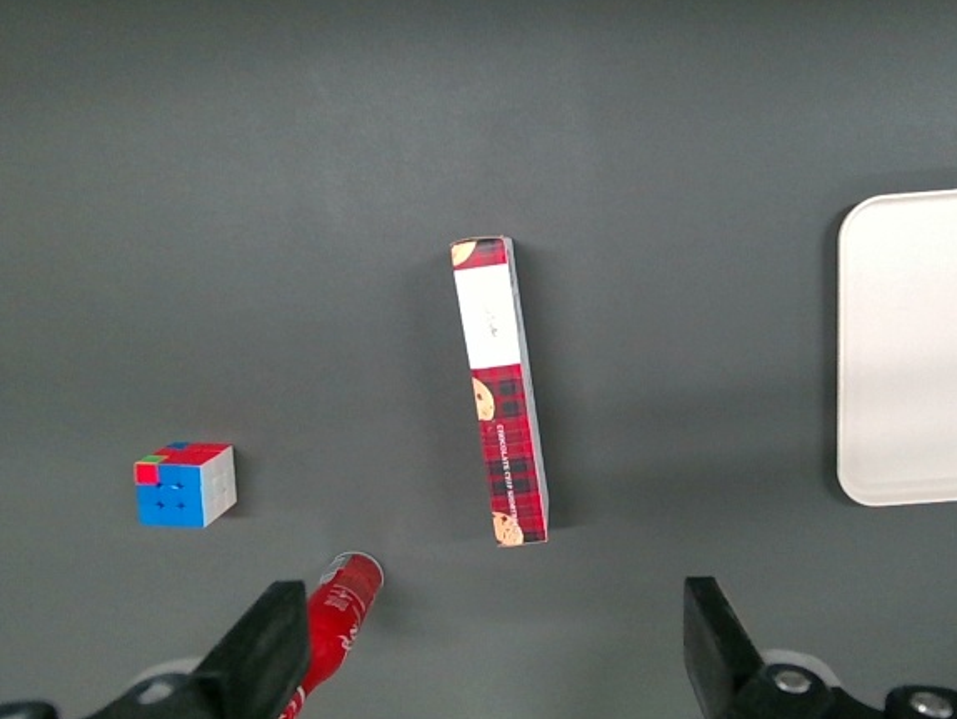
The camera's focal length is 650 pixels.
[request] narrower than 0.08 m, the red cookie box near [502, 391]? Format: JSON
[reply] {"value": true}
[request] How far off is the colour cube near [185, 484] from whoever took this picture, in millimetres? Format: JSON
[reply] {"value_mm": 519}
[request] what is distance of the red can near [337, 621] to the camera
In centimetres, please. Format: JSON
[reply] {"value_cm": 48.5}
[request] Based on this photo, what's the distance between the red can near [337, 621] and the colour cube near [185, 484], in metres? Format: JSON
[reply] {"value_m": 0.168}
